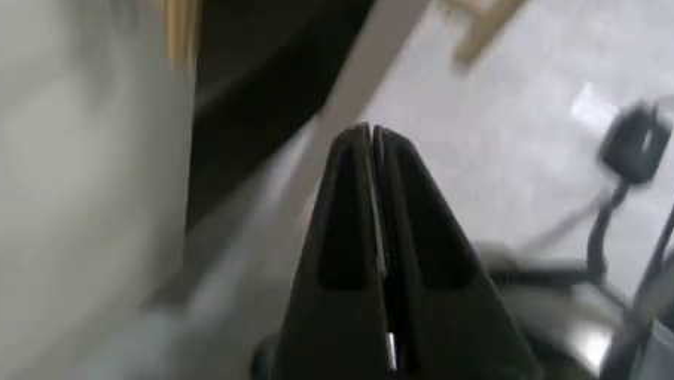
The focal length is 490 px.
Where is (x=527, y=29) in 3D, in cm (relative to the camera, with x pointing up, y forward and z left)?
(37.4, 110.2, -44.2)

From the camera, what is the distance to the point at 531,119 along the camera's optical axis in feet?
3.270

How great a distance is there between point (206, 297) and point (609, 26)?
117.1cm

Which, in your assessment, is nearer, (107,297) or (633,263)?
(107,297)

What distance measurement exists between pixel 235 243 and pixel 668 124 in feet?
3.341

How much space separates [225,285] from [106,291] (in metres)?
0.280

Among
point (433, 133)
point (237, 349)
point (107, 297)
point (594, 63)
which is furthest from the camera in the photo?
point (594, 63)

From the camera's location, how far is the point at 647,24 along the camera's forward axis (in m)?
1.268

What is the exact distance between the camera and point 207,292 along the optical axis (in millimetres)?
679

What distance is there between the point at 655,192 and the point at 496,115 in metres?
0.387

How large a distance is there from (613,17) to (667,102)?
10.24 inches

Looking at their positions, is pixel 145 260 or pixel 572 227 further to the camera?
pixel 572 227

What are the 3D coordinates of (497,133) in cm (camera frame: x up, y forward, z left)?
(11.3, 95.3, -31.7)

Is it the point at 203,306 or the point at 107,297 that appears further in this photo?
the point at 203,306

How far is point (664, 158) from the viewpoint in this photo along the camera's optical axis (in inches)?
41.95

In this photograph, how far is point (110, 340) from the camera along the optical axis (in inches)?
24.33

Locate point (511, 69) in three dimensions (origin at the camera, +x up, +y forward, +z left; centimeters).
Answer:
(26.1, 103.2, -37.6)

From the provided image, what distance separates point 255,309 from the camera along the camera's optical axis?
0.693 m

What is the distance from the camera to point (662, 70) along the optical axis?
1.206 meters

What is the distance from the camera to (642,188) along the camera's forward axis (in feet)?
3.307

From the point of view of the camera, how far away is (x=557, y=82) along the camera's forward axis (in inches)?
41.78

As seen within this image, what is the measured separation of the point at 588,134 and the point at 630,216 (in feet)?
0.620

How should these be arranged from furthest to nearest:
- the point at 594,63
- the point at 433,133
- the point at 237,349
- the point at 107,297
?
the point at 594,63
the point at 433,133
the point at 237,349
the point at 107,297
